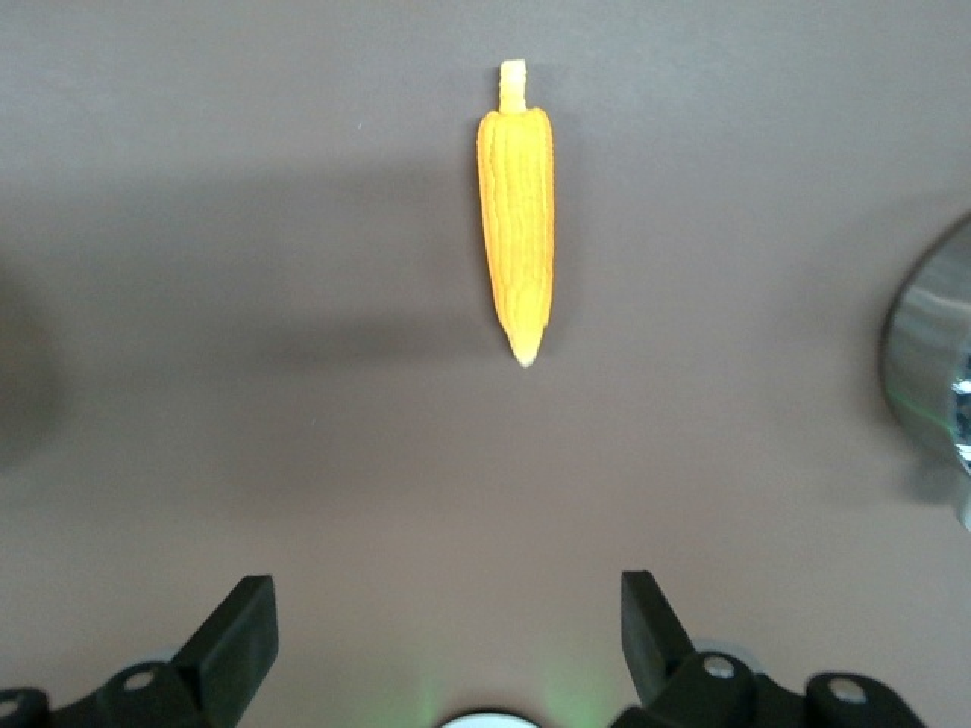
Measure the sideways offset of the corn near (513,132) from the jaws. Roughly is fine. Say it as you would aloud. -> three centimetres to the right
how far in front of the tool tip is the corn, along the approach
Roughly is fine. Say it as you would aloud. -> twenty-three centimetres
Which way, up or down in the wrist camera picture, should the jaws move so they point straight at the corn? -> up
